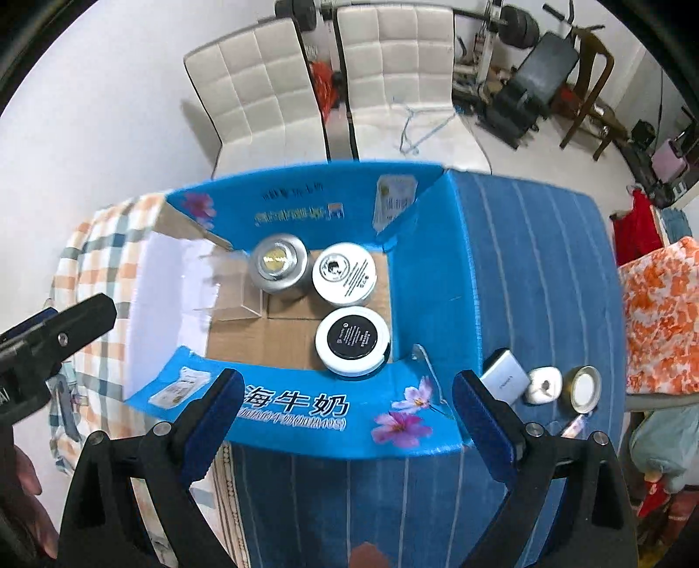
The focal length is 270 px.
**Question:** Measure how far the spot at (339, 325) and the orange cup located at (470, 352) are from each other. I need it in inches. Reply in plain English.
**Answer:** I'd need a view that shows the orange cup, and this one doesn't.

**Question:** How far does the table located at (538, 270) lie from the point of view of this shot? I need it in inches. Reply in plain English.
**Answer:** Maybe 12.1 in.

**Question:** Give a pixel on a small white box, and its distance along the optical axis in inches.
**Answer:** (505, 379), 10.1 in

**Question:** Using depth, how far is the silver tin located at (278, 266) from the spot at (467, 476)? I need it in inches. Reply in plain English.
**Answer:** They're about 13.3 in apart.

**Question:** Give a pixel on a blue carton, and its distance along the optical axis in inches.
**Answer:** (437, 279), 9.5 in

